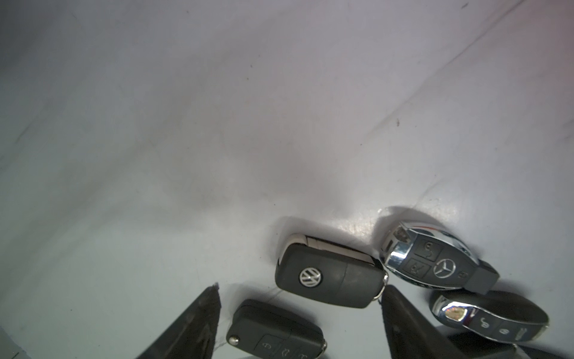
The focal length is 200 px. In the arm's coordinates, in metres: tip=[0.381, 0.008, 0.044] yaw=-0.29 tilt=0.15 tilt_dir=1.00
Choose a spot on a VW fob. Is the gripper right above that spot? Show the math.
VW fob: pixel (329, 275)
Going straight down, the gripper lands at: (293, 264)
Gap right in the image: about 0.021 m
Gap up in the image: about -0.010 m
Image right, in the arm's axes = (cos(yaw), sin(yaw)) = (cos(-0.29), sin(-0.29)) = (0.958, -0.286)
Image up, in the arm's axes = (-sin(yaw), cos(yaw)) = (0.286, 0.958)
Move = gap right * image right + gap up * image up = 0.021 * (0.958, -0.286) + (-0.010) * (0.286, 0.958) = (0.017, -0.016) m
Target = tip + move = (0.381, 0.008) + (0.017, -0.016) = (0.398, -0.008) m
Length of the move = sqrt(0.017^2 + (-0.016)^2) = 0.023 m
Lined up (within 0.02 m)? 0.023 >= 0.02, so no
